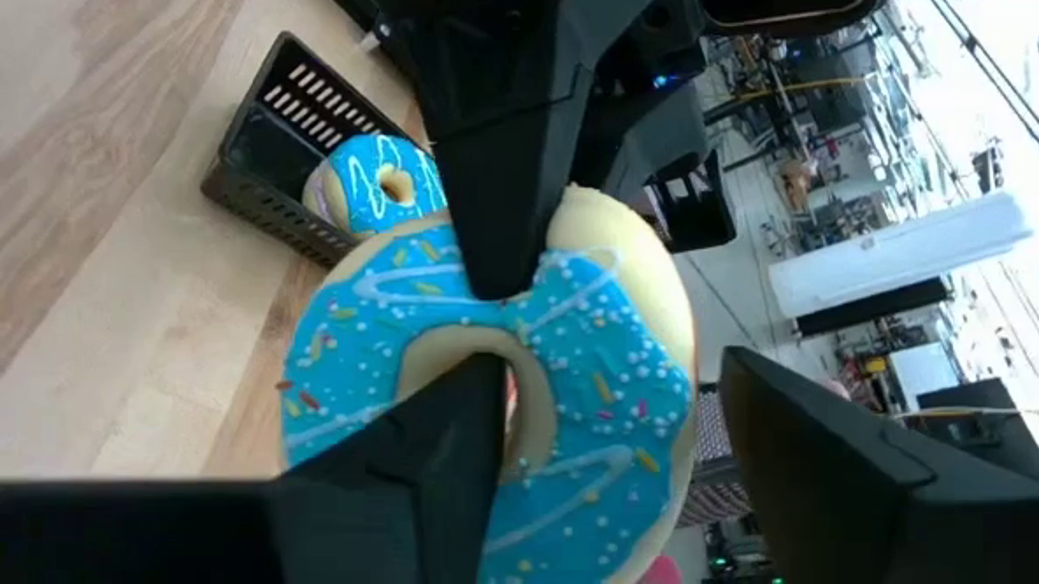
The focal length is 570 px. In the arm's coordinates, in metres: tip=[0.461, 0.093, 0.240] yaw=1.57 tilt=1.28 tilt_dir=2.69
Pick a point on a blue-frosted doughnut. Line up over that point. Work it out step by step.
Blue-frosted doughnut: pixel (509, 390)
Spot straight below the gripper: (49, 551)
Gap right in the image ≈ -0.014 m, after correcting for the viewing angle (in raw pixels, the point is right of the landing spot)
Gap up in the image ≈ -0.007 m, after correcting for the viewing angle (in raw pixels, the point is above the landing spot)
Image right, in the arm's axes = (cos(yaw), sin(yaw)) = (cos(1.57), sin(1.57)) = (0.001, 1.000)
Image up, in the arm's axes = (-sin(yaw), cos(yaw)) = (-1.000, 0.001)
Move = gap right × image right + gap up × image up = -0.014 × (0.001, 1.000) + (-0.007) × (-1.000, 0.001) = (0.007, -0.014) m
Goal = tip + move = (0.461, 0.093) + (0.007, -0.014) = (0.468, 0.079) m
Distance to move = √(0.007² + (-0.014)²) = 0.016 m
Lined up already (within 0.02 m)? 0.016 < 0.02, so yes
